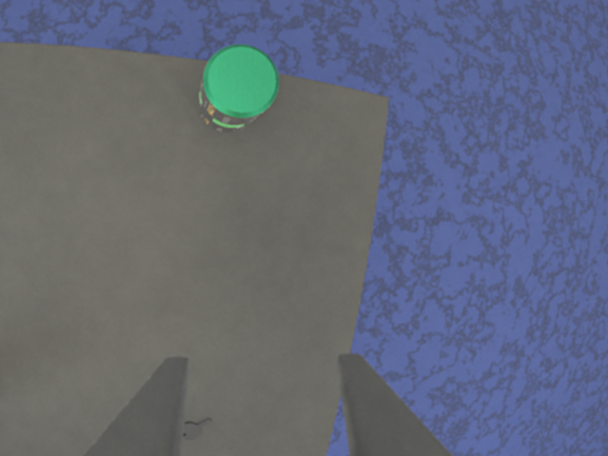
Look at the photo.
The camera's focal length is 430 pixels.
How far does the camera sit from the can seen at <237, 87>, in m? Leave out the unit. 0.343
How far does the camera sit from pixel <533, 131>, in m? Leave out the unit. 1.686
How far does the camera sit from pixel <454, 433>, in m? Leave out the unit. 1.753
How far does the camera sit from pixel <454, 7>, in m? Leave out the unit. 1.520
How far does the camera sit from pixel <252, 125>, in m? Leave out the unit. 0.470
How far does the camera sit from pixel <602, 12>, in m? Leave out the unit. 1.797
